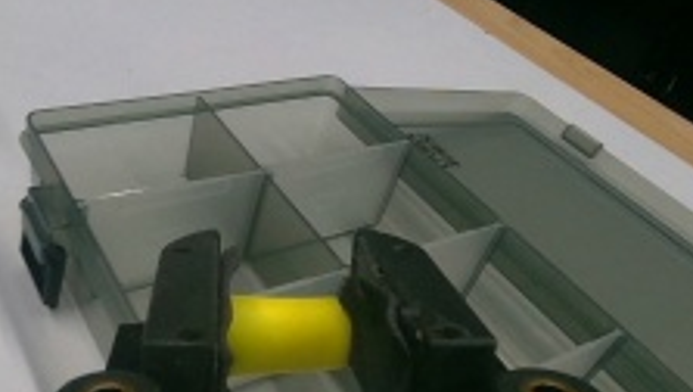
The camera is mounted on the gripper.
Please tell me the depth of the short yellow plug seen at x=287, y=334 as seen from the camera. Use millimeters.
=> 97 mm.
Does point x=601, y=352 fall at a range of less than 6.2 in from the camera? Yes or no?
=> No.
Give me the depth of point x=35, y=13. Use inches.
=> The camera is 13.8 in from point x=35, y=13.
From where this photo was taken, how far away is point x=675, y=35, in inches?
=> Somewhere near 61.5 in.
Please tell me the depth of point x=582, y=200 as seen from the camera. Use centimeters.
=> Somewhere near 33.5 cm.
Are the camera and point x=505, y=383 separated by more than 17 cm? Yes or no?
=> No.
